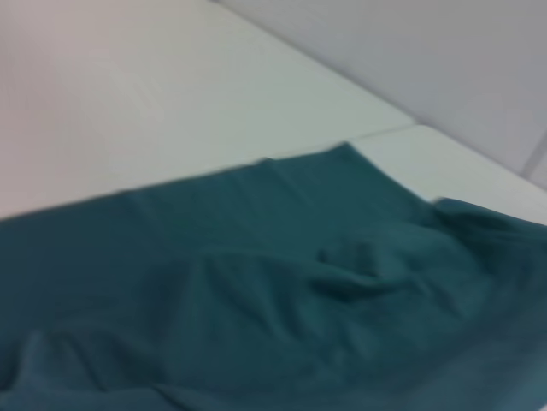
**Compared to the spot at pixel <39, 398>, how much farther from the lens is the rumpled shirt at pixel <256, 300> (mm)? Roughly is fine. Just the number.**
121

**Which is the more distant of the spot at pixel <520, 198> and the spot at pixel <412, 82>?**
spot at pixel <412, 82>

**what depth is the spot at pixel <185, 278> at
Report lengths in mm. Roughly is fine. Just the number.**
415

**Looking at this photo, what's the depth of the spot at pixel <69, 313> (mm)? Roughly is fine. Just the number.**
351

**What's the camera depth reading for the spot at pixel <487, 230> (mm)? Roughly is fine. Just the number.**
582

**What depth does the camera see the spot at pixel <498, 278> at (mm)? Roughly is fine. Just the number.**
541

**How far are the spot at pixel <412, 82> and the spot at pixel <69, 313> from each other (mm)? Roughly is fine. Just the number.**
745

